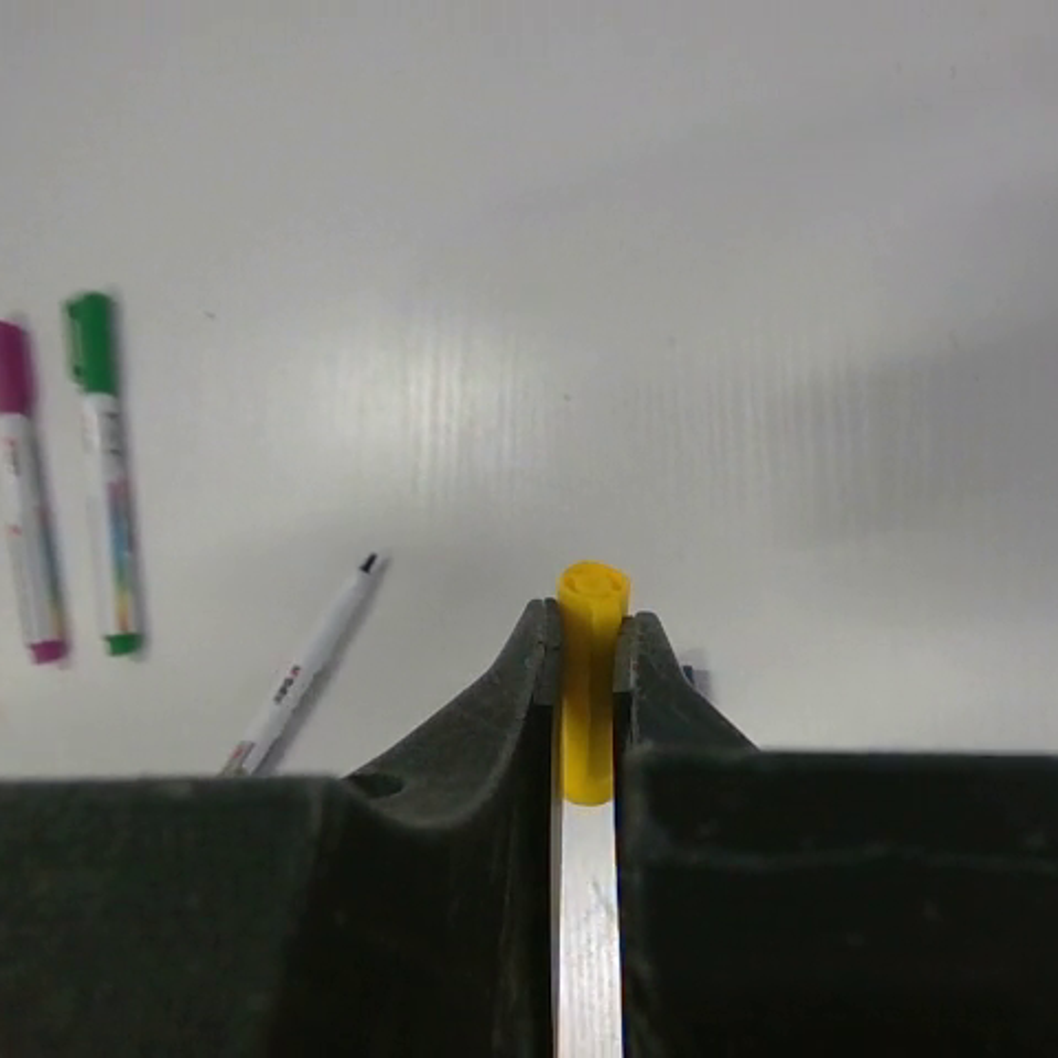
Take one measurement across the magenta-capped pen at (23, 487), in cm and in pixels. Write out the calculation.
Physical size ~ 13.8 cm
Endpoints: (2, 322), (46, 661)
Size in the image = sqrt((46 - 2)**2 + (661 - 322)**2) = 342 px
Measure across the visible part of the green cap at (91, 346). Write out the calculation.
Physical size ~ 3.8 cm
Endpoints: (88, 293), (94, 390)
Size in the image = sqrt((94 - 88)**2 + (390 - 293)**2) = 97 px
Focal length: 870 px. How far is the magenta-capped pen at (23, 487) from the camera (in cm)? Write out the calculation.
Distance from the camera = focal length * physical size / size in the image = 870 * 13.8 / 342 = 35.1 cm
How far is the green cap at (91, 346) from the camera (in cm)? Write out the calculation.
Distance from the camera = focal length * physical size / size in the image = 870 * 3.8 / 97 = 34.1 cm
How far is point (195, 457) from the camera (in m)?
0.319
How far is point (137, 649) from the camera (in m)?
0.319
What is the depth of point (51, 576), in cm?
33.3
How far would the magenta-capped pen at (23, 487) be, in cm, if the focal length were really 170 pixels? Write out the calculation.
Distance from the camera = focal length * physical size / size in the image = 170 * 13.8 / 342 = 6.9 cm
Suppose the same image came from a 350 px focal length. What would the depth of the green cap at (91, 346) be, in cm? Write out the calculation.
Distance from the camera = focal length * physical size / size in the image = 350 * 3.8 / 97 = 13.7 cm
